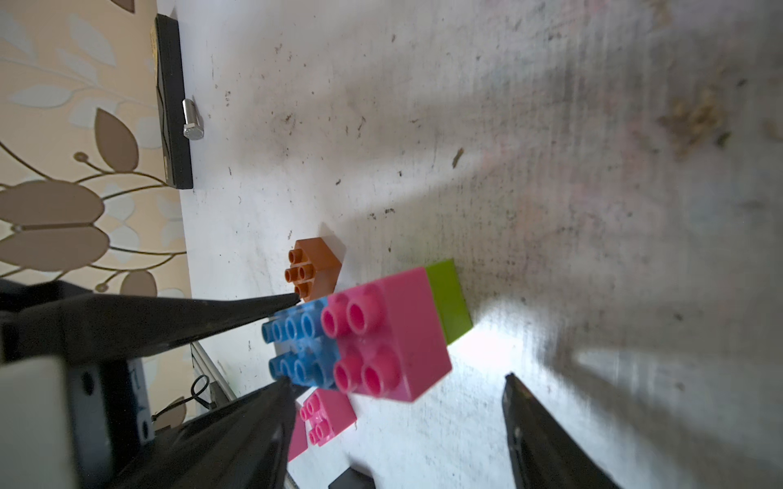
The lime green brick at <441, 272> is where the orange brick at <314, 270> needs to go. Does it have to move closer to the camera or farther from the camera?
A) farther
B) closer
-> B) closer
in the frame, does the orange brick at <314, 270> sit left or right of the lime green brick at <441, 272>?
A) left
B) right
-> A) left
Against the orange brick at <314, 270>, is the pink brick at <381, 320> farther from or nearer to the camera? Select farther or closer.
A) closer
B) farther
-> A) closer
Should the gripper go down or up in the frame to narrow its gap to the pink brick at <381, 320>?
A) up
B) down
-> A) up
